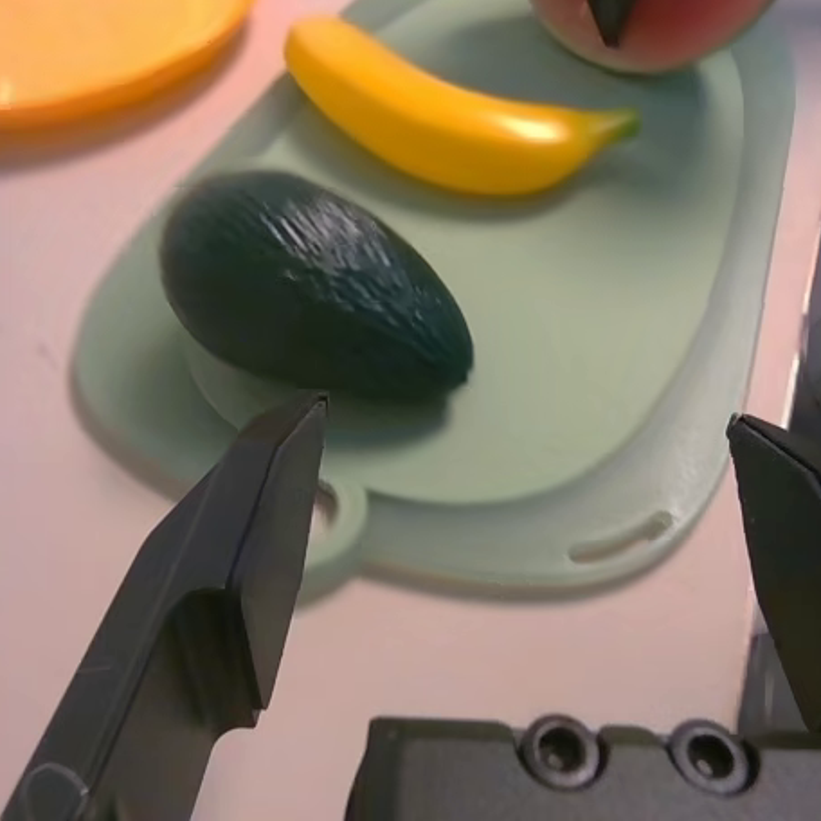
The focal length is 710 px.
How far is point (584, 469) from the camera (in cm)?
20.4
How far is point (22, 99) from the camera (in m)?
0.28
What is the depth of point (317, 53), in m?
0.27
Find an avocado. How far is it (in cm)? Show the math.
Position in the image: (319, 288)
Opposite edges: (165, 220), (468, 371)
Size in the image = sqrt((468 - 165)**2 + (371 - 220)**2) = 339 px
Real size ~ 9.1 cm
Distance from the camera = focal length * real size / size in the image = 710 * 9.1 / 339 = 19.1 cm
